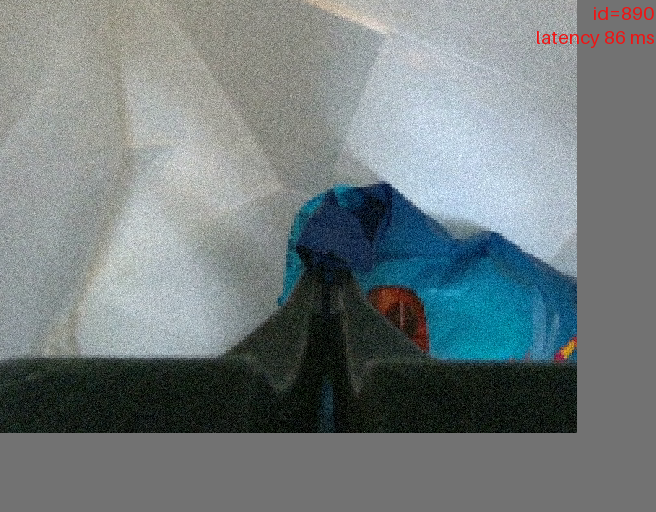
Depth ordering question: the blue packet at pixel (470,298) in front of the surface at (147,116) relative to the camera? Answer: yes
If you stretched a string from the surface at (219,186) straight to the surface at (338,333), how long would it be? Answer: 14.8 centimeters
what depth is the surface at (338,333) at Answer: 9.2 centimeters
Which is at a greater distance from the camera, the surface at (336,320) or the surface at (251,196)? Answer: the surface at (251,196)
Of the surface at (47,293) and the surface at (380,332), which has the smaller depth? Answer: the surface at (380,332)
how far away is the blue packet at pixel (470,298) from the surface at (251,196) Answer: 10.9 centimeters
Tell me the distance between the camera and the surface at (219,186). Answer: 22.9 centimeters
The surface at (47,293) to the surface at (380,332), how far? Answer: 17.2 centimeters
